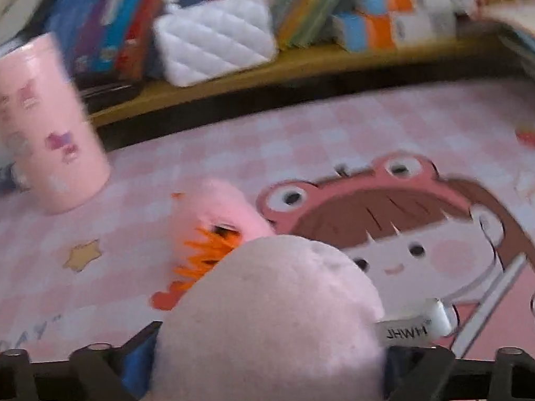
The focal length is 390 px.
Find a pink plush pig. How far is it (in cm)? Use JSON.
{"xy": [270, 345], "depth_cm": 10.8}
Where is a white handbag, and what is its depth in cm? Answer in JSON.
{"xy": [221, 37], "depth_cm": 38.8}
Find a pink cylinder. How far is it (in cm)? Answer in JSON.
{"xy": [34, 105], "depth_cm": 28.8}
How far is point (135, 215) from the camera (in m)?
0.319
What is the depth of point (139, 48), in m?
0.429
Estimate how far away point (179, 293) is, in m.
0.244
